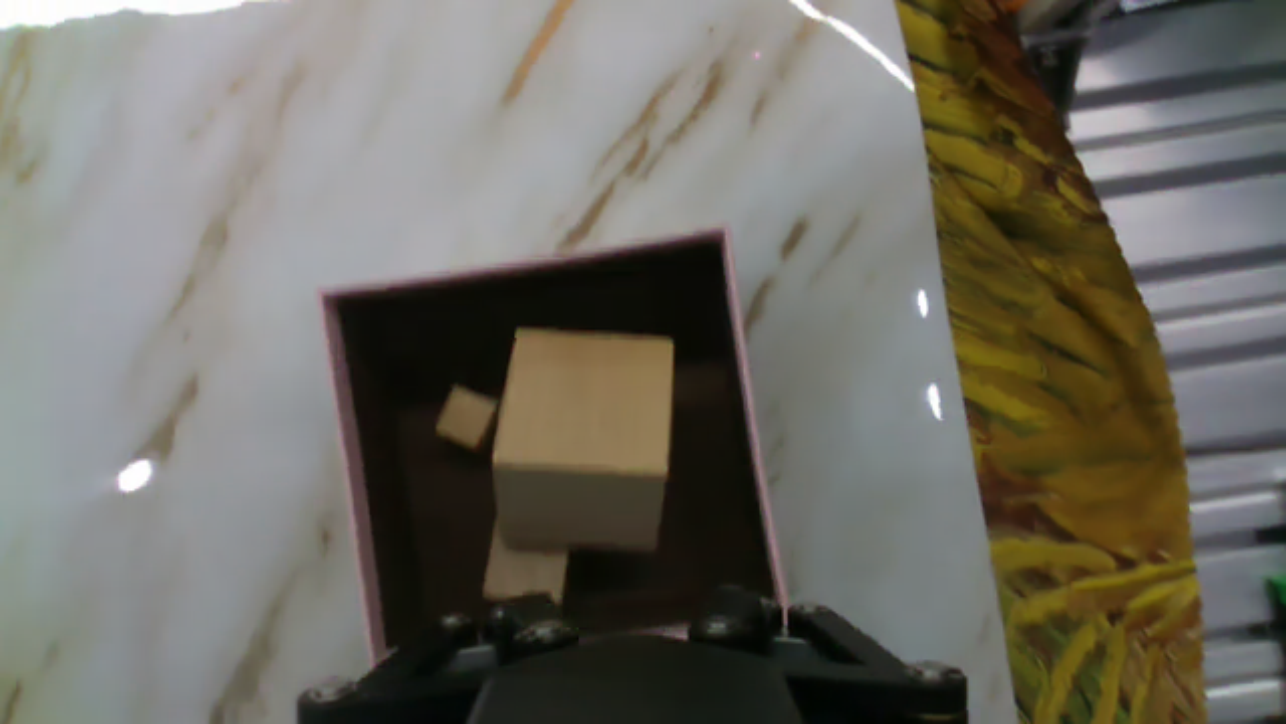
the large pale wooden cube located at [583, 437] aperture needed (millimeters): 59
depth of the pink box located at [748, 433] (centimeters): 33.5
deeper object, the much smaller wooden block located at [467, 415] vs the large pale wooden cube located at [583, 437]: much smaller wooden block
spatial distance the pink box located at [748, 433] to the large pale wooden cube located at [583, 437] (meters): 0.064
